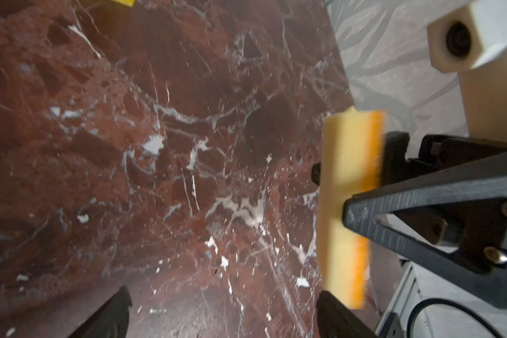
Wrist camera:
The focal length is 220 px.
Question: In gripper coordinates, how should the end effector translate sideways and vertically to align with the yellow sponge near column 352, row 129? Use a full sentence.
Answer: To center the yellow sponge near column 352, row 129 on the tool axis, the gripper moves 0.073 m right and 0.059 m up.

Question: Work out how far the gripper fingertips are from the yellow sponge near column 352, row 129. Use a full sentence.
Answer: The distance separating the yellow sponge near column 352, row 129 from the fingertips is 0.110 m.

